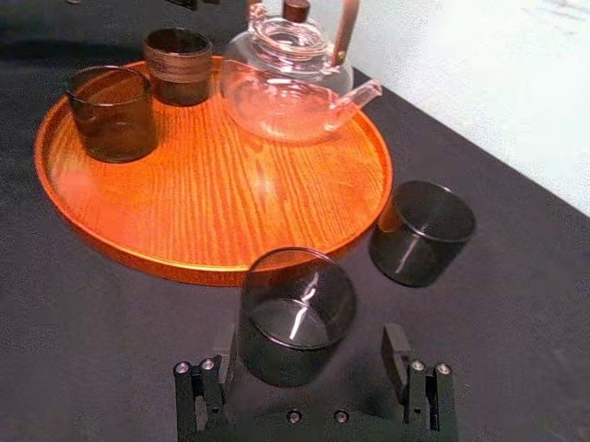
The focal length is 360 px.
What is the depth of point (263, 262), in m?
0.214
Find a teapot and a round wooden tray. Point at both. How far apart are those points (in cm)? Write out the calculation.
Teapot: at (286, 82), depth ≈ 34.1 cm
Round wooden tray: at (222, 195), depth ≈ 31.9 cm
Difference across the image ≈ 12.2 cm
Depth difference = 34.1 - 31.9 = 2.2 cm
Distance = sqrt(difference across the image^2 + depth difference^2) = sqrt(12.2^2 + 2.2^2) = 12.4 cm
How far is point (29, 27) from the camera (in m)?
0.474
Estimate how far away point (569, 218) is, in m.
0.385
